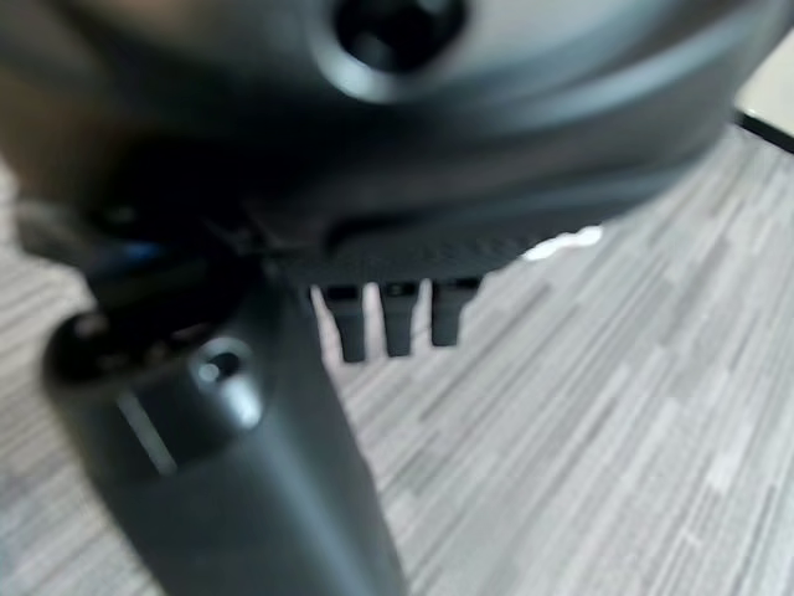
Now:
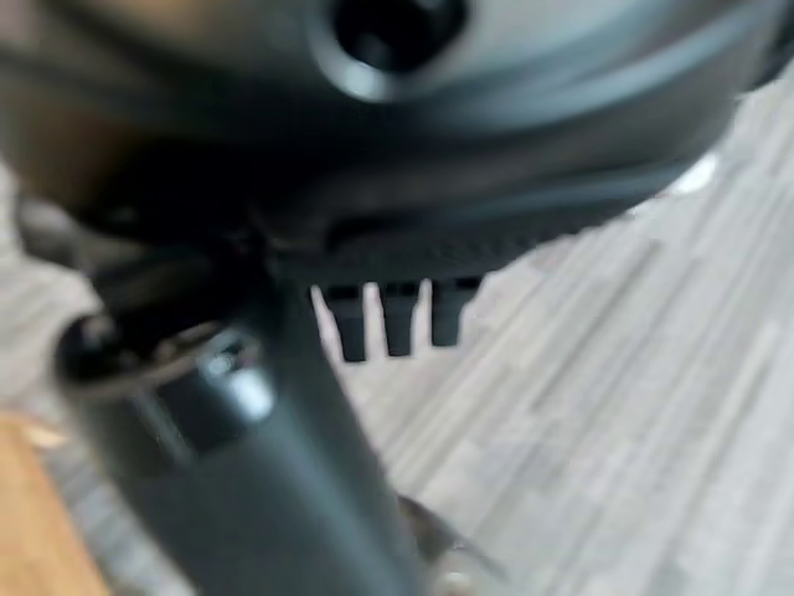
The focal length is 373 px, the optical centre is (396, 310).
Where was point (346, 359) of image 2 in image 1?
on the gripper
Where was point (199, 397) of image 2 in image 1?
on the gripper
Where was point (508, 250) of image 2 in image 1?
on the gripper
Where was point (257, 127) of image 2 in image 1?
on the gripper
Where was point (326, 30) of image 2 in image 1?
on the gripper
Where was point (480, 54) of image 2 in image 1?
on the gripper
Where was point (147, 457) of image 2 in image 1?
on the gripper
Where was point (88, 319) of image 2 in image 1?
on the gripper
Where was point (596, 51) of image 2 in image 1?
on the gripper
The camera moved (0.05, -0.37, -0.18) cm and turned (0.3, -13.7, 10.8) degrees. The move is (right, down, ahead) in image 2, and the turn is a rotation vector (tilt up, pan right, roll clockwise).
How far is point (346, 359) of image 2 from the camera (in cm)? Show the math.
In image 1: it moves with the camera, so can't triangulate
Depth ≈ 12.9 cm
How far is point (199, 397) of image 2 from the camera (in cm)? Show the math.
In image 1: it moves with the camera, so can't triangulate
Depth ≈ 6.0 cm
